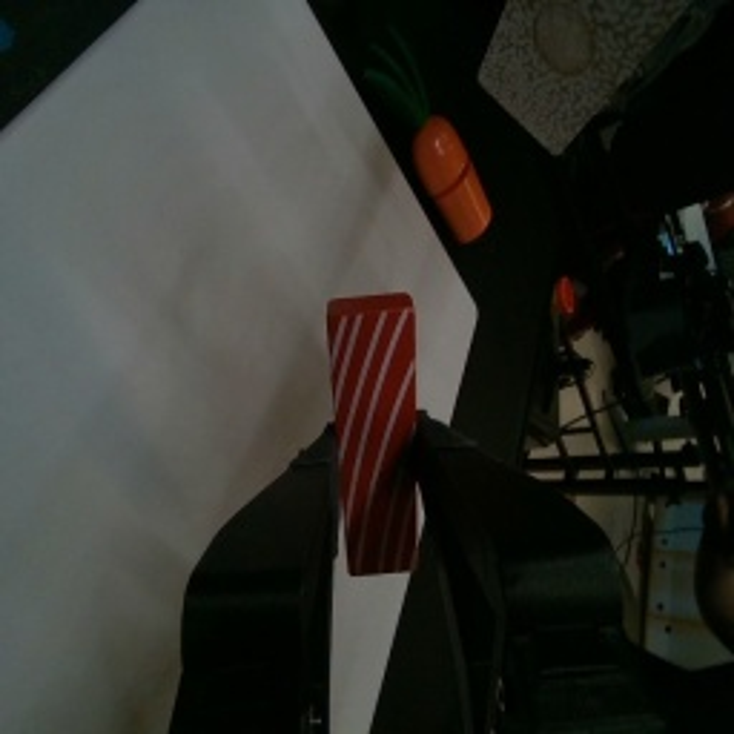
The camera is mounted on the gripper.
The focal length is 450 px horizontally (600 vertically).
Q1. Of the two, the white sheet seen at (170, 345) and the surface at (354, 41), which is closest to the camera? Use a full sentence.
A1. From the camera's viewpoint, the closer of the white sheet seen at (170, 345) and the surface at (354, 41) is the white sheet seen at (170, 345).

Q2. How far is the surface at (53, 460) to the white sheet seen at (170, 345)? Use a full sentence.
A2. The distance from the surface at (53, 460) to the white sheet seen at (170, 345) is 5.8 centimetres.

Q3. At what distance from the camera does the surface at (658, 253) appear? Use a full sentence.
A3. From where the picture was taken, the surface at (658, 253) is about 65.9 centimetres away.

